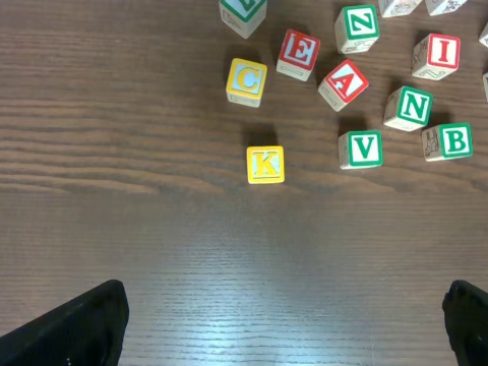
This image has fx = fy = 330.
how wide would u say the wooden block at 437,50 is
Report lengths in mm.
Approximately 41 millimeters.
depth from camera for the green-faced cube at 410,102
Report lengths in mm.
Around 289 millimeters.
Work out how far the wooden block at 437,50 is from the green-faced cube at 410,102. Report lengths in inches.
About 2 inches, straight-line.
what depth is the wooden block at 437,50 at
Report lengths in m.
Roughly 0.29 meters.
